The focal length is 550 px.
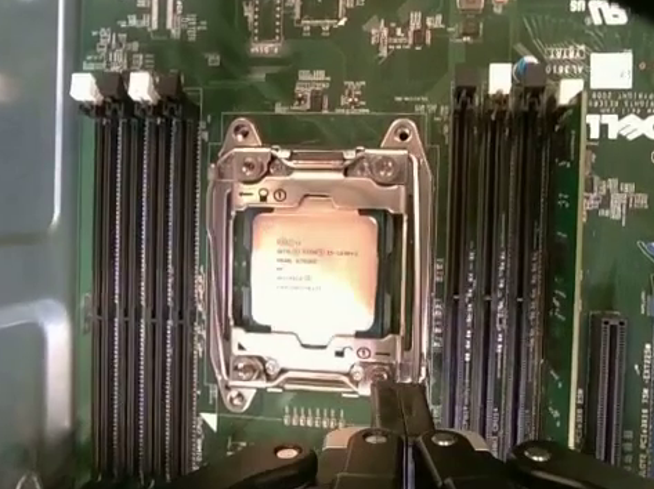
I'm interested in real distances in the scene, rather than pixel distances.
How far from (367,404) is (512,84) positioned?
0.114 meters

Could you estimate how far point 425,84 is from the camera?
0.589 feet

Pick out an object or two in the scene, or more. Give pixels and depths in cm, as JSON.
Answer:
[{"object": "metal-framed socket", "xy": [226, 270], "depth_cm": 18.9}, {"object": "green motherboard", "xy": [368, 49], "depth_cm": 18.2}, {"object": "cpu", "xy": [313, 275], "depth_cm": 18.1}]

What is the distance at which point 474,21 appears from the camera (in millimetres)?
176

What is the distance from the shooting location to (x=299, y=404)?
191mm

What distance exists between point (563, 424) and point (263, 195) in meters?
0.120

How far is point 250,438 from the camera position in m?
0.196

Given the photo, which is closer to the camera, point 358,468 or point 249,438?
point 358,468

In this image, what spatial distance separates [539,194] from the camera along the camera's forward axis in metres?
0.172

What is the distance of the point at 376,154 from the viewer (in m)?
0.179

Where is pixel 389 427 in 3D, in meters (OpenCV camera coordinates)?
(0.014, 0.042, 0.124)

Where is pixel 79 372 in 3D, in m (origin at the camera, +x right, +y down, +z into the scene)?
(-0.090, 0.047, 0.204)

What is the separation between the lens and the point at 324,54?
18.5 cm

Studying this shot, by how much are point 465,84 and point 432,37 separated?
2.9 cm

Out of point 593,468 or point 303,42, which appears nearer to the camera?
point 593,468

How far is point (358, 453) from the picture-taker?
4.23 inches

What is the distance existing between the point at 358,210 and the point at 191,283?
65 millimetres

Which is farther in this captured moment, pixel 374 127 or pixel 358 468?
pixel 374 127
